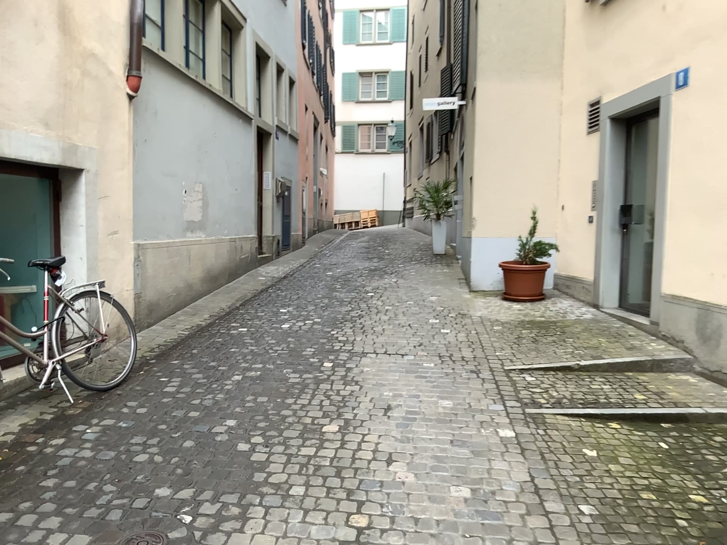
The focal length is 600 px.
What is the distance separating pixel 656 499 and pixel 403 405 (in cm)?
153

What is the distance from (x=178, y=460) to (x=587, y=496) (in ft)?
6.60

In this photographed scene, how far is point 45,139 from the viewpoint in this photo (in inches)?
163

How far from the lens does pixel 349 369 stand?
182 inches

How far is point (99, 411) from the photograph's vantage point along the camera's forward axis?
3.73 meters

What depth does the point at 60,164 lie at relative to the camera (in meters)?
4.29

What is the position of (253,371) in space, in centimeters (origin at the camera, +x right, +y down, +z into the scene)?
(-79, 75, 457)

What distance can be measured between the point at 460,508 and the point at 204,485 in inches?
46.8

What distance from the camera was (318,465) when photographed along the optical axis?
304 cm

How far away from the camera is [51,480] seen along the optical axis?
2857 mm

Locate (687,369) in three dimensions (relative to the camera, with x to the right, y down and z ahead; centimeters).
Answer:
(258, 75, 474)

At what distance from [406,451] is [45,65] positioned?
3.47 meters

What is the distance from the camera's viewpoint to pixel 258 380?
14.3 ft

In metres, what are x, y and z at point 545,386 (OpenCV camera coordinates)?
(1.33, 0.80, 4.28)

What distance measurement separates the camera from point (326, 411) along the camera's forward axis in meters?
3.75

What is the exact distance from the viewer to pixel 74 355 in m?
3.97

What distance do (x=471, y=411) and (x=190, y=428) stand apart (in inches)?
67.2
